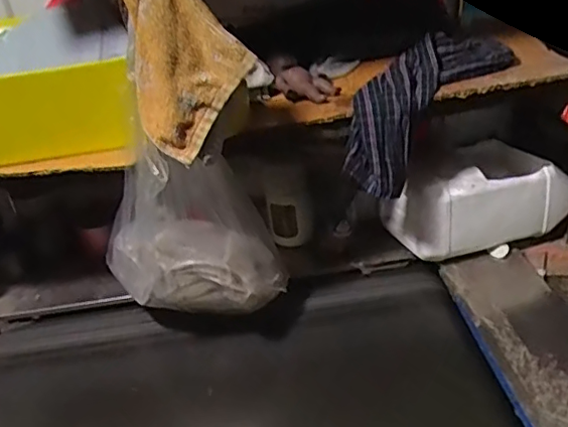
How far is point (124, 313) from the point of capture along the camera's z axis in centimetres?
91.1

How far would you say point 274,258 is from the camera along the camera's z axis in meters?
0.841

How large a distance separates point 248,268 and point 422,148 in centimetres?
37.8

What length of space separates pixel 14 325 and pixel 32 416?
7.12 inches

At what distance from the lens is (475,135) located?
1077mm

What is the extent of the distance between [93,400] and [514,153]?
0.786 meters

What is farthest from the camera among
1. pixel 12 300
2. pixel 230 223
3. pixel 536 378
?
pixel 12 300

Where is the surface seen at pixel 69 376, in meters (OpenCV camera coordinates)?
(-0.303, 0.231, 0.846)

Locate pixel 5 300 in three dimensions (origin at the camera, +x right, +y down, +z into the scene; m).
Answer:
(-0.467, 0.146, 1.001)

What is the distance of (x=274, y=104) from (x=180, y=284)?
0.305 metres

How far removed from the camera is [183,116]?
2.162 feet

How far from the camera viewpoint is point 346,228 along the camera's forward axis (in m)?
0.956

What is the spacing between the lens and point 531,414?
653 mm

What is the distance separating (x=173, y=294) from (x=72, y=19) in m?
0.422

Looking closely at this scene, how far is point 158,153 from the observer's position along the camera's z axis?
69.3cm

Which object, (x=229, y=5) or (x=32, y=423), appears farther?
(x=229, y=5)

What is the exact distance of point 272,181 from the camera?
3.265ft

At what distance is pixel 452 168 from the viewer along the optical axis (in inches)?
36.96

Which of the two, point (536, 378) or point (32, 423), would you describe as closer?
point (536, 378)

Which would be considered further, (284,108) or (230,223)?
(284,108)

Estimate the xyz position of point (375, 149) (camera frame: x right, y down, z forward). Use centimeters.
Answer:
(11.8, -8.3, 77.3)

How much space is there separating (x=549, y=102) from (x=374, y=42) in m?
0.315

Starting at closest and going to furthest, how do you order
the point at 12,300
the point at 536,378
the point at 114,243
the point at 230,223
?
1. the point at 536,378
2. the point at 230,223
3. the point at 114,243
4. the point at 12,300
